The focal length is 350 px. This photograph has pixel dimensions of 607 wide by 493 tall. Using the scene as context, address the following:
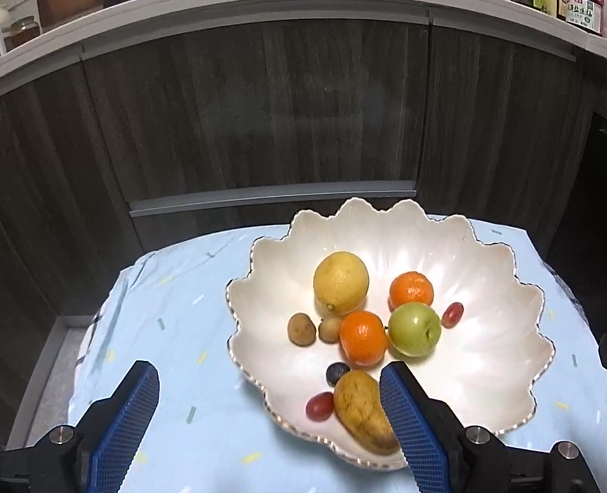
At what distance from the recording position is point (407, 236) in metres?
0.38

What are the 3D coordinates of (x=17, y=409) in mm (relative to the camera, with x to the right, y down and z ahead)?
(-717, 403, 581)

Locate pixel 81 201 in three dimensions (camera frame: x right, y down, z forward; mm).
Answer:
(-460, -105, 617)

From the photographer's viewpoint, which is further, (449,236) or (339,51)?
(339,51)

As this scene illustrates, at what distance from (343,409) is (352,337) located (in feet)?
0.20

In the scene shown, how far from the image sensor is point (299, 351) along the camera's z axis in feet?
0.99

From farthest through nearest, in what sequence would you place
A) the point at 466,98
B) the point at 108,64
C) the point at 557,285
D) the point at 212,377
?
the point at 466,98, the point at 108,64, the point at 557,285, the point at 212,377

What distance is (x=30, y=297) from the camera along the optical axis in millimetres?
717

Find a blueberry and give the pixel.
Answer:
(335, 374)

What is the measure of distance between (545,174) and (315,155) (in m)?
0.53

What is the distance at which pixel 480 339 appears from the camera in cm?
30.0

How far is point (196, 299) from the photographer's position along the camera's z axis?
360 millimetres

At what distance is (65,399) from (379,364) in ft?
2.91

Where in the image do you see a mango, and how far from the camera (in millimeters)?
(359, 413), 215 millimeters

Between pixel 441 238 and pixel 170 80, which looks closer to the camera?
pixel 441 238

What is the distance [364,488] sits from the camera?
0.689ft

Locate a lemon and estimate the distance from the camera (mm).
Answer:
(341, 284), 306 mm

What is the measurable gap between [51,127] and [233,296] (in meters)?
0.55

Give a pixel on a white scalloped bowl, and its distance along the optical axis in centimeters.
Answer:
(486, 386), 25.6 centimeters

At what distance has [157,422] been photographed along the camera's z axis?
0.25 metres

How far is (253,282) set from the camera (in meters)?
0.31

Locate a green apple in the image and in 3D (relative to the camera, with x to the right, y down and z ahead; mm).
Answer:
[413,329], at (91, 66, 269)
